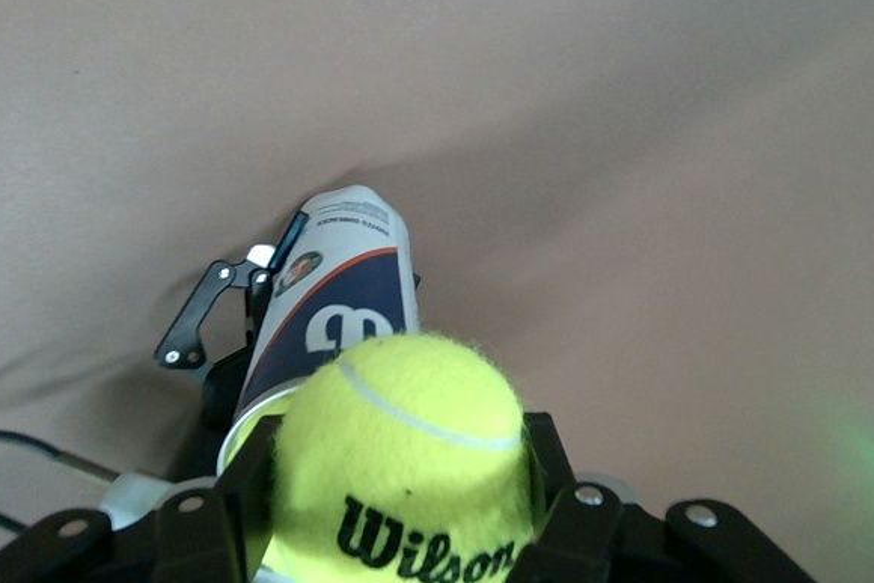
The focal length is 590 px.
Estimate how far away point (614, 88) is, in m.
0.382
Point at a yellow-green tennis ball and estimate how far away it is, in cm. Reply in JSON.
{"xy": [404, 478], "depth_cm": 12.1}
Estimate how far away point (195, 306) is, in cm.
30.5
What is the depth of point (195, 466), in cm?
27.8
